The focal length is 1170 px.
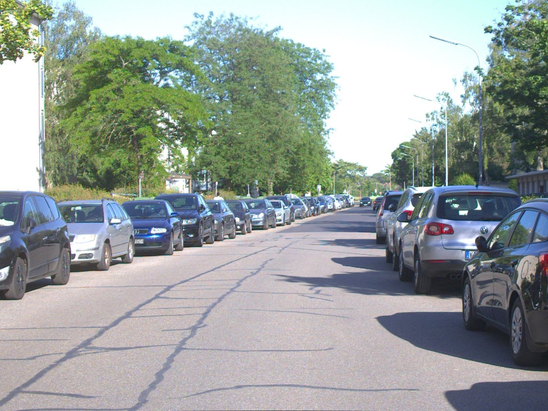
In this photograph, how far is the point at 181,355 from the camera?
11.2 metres

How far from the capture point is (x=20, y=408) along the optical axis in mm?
8711

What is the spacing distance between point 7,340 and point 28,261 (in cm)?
473

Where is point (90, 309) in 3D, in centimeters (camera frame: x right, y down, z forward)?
(-251, 142, 1605)

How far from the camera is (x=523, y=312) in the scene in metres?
10.7

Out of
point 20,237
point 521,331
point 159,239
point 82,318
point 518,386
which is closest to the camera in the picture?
point 518,386

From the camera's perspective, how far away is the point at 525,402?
8.91 meters

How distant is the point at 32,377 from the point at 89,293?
29.3ft

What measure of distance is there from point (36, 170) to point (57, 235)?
48903 millimetres

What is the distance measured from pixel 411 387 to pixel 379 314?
5.57 meters

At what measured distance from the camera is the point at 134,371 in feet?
33.9

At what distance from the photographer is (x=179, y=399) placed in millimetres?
8780

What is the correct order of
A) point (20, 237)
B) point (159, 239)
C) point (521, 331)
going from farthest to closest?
point (159, 239) → point (20, 237) → point (521, 331)

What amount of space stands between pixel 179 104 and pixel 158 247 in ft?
114

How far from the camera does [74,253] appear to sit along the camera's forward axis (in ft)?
65.3

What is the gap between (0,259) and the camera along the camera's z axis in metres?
16.7

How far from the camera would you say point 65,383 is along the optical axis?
9.77 metres

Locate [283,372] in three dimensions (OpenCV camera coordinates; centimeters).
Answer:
(9, 146, 1031)

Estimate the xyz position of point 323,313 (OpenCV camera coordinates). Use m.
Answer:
(0.64, 1.39, 15.15)

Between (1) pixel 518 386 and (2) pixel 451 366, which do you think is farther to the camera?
(2) pixel 451 366

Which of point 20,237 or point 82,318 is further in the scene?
point 20,237

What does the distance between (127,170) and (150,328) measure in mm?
66832

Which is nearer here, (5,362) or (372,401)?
(372,401)
